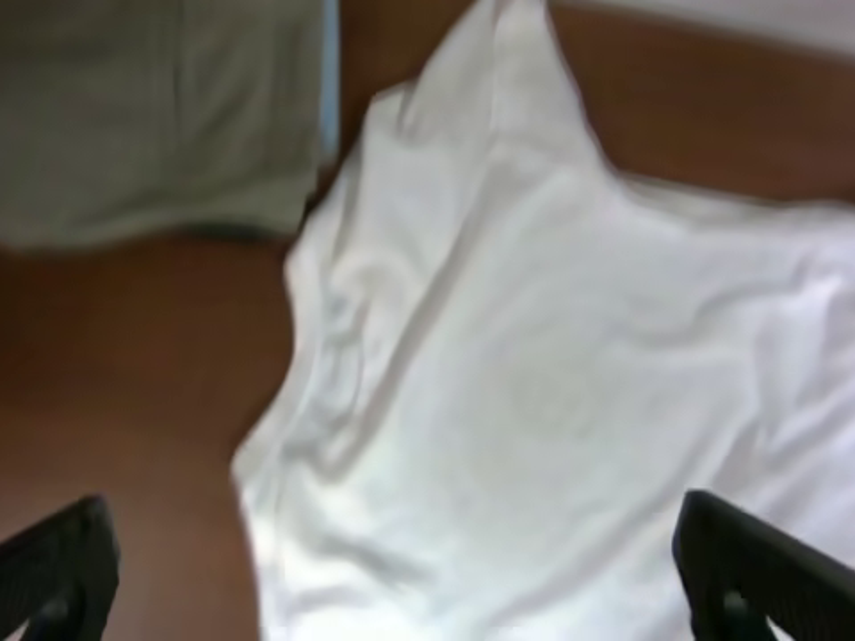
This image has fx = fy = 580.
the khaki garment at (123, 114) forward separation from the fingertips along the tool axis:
36cm
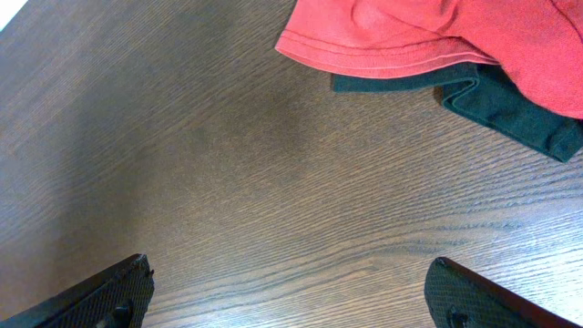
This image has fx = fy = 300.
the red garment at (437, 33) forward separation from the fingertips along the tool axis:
14cm
